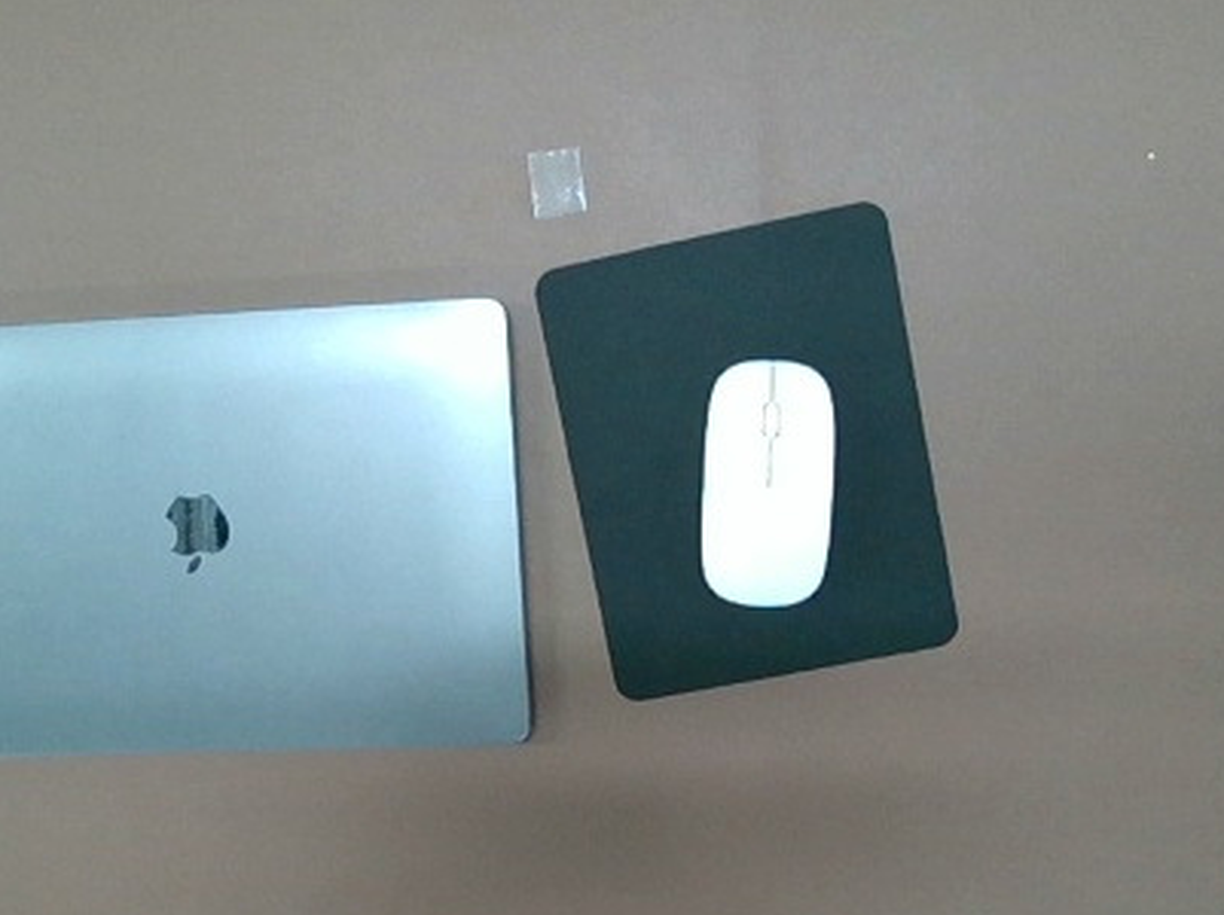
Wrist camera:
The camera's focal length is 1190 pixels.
If held right in front of the wrist camera, which would block less of the view, the white mouse or the silver laptop?
Answer: The white mouse
To shift the view from the silver laptop toward the white mouse, should the camera pan right or left?
Answer: Right
If one arm comes in from the left edge of the photo and another from the right, which arm is nearer to the silver laptop, right or left?
Answer: Left
If you rescaled a life-size picture of the white mouse to the real size of the silver laptop, would it get bigger?
Answer: Yes
